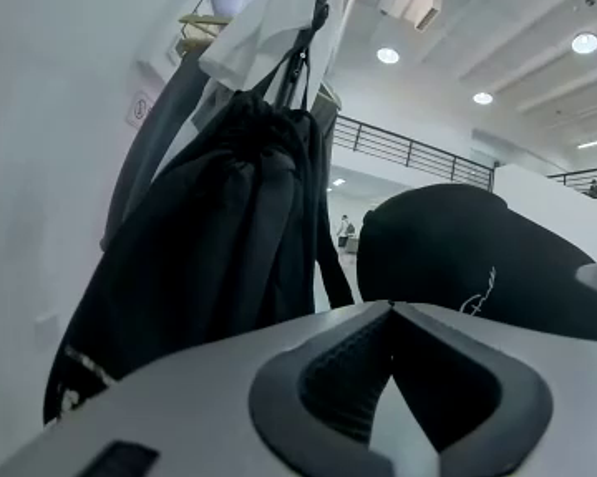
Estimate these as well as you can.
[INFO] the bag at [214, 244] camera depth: 0.6 ft
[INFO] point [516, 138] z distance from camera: 18.1 ft
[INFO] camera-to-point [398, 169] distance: 19.3 ft
